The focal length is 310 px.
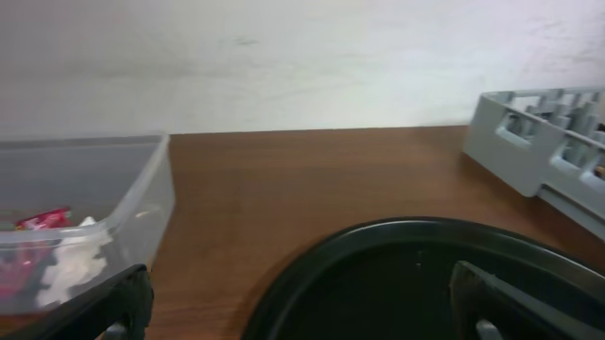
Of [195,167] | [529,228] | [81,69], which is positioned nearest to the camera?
[529,228]

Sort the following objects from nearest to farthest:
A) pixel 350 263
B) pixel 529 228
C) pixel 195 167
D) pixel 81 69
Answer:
pixel 350 263, pixel 529 228, pixel 195 167, pixel 81 69

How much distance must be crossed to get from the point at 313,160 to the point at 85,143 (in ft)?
1.038

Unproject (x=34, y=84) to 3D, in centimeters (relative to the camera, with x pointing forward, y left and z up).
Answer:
(54.8, 48.4, 15.6)

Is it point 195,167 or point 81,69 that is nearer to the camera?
point 195,167

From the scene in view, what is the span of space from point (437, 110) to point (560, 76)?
0.254m

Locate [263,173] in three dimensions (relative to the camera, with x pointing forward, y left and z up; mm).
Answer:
(476, 61, -4)

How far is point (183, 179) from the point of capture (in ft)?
1.509

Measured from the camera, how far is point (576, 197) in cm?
36.4

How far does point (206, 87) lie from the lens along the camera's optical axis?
57.2cm

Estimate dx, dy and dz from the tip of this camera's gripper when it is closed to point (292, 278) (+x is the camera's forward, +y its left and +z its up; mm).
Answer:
(198, 9, -69)

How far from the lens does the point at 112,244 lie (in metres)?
0.231

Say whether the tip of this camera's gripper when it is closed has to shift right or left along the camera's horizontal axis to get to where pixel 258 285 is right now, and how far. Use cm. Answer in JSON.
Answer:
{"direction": "left", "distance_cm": 4.2}

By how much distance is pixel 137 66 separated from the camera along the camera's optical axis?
0.545 meters

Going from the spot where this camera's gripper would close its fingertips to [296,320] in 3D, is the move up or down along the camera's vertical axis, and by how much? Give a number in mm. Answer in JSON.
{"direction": "down", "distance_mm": 96}

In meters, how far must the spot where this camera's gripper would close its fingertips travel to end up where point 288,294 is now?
0.202

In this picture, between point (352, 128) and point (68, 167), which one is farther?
point (352, 128)

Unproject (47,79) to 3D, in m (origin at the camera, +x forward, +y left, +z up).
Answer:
(0.544, 0.457, 0.163)

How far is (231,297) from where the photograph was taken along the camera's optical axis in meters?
0.284

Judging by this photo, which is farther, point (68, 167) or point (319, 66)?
point (319, 66)

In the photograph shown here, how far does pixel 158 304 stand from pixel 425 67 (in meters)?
0.578

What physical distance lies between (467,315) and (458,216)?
0.332 m

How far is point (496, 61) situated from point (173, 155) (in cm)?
63.3

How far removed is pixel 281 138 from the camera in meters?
0.587

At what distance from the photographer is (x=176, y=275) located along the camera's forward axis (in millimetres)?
306

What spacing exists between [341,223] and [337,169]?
0.130 m

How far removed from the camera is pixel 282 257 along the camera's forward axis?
1.071ft
